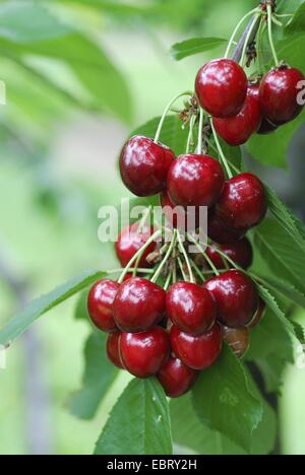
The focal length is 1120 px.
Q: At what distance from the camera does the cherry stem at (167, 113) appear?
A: 51.1 cm.
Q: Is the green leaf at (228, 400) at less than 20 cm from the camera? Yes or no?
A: No.
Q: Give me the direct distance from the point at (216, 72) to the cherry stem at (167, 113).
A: 5.2 cm.
